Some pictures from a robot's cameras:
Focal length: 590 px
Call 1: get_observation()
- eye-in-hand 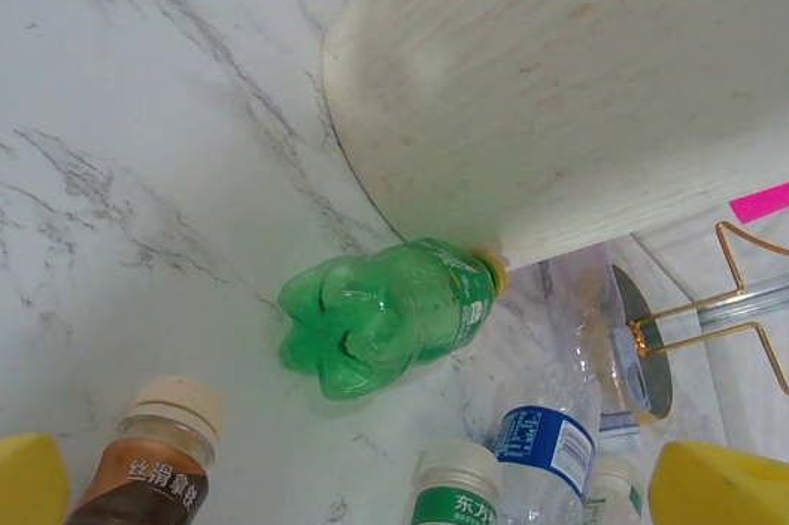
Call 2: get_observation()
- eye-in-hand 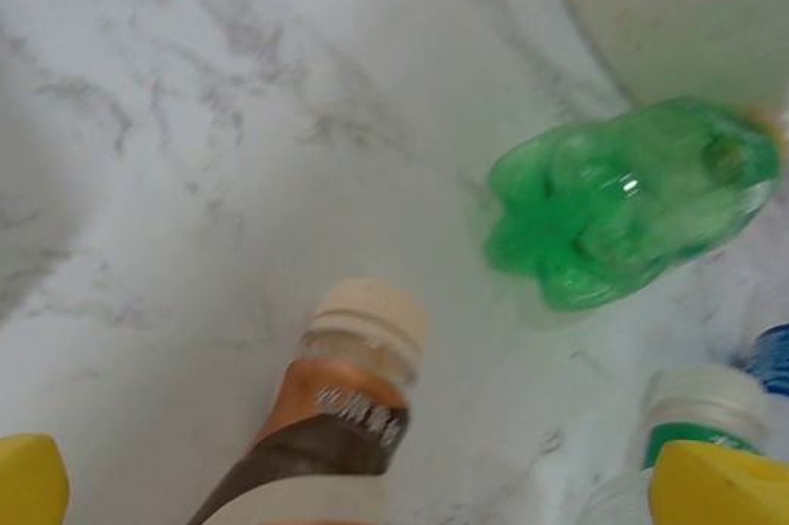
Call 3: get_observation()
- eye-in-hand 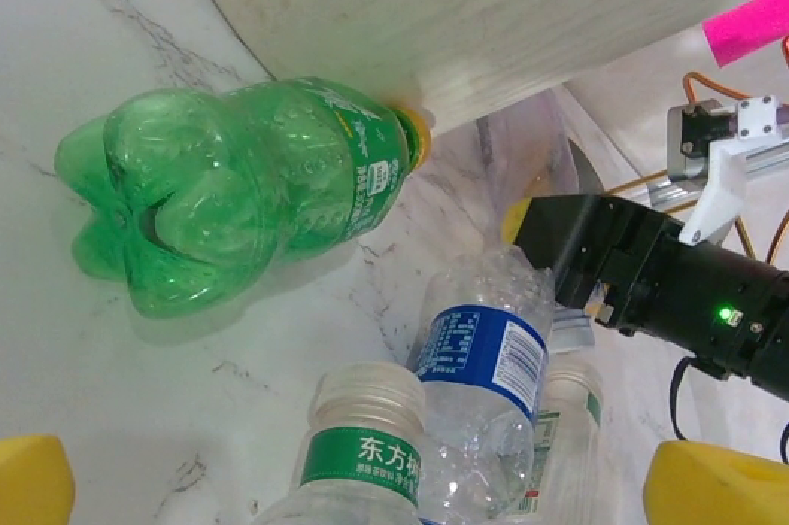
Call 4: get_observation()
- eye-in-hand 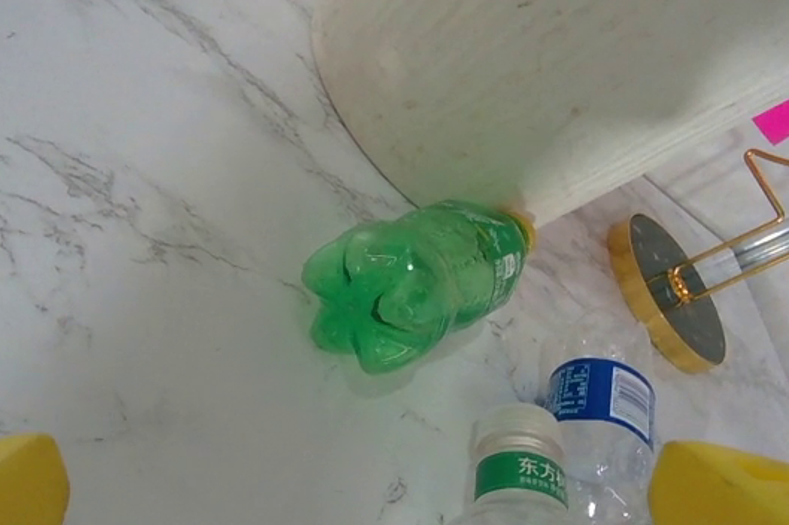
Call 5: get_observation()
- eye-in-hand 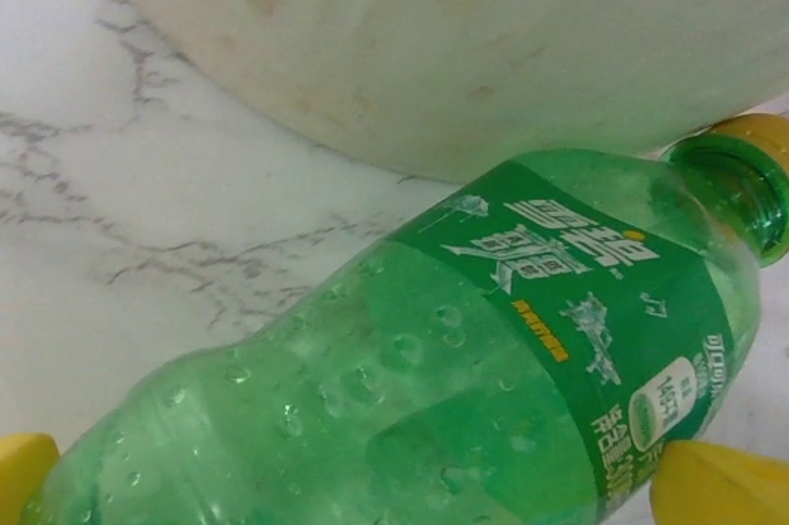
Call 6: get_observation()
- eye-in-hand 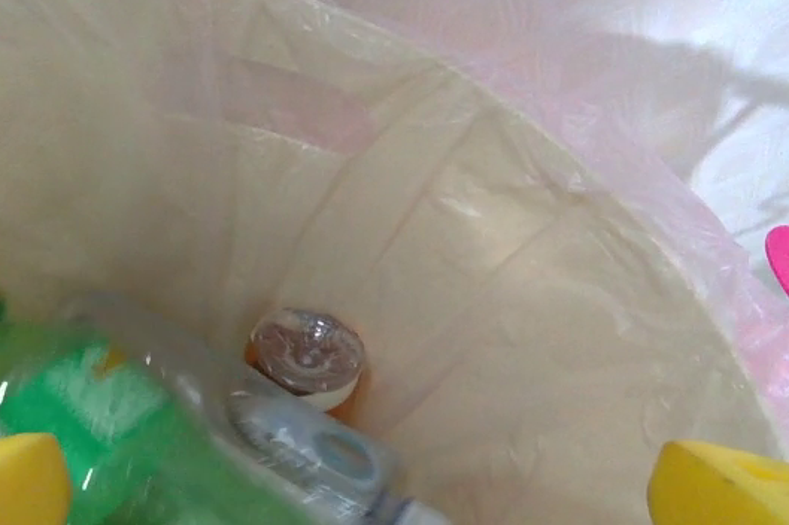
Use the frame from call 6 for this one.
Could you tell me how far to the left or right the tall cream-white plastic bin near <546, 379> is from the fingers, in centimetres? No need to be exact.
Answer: 7 cm right.
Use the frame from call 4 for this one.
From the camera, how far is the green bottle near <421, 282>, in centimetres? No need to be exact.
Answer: 23 cm.
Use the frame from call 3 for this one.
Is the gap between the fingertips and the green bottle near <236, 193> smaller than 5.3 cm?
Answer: No.
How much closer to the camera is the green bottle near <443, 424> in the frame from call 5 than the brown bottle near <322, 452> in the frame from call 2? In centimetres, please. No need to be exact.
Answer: 5 cm.
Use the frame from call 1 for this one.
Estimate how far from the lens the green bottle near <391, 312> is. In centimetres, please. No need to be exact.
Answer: 24 cm.
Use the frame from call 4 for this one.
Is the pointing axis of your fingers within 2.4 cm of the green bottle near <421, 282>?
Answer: No.
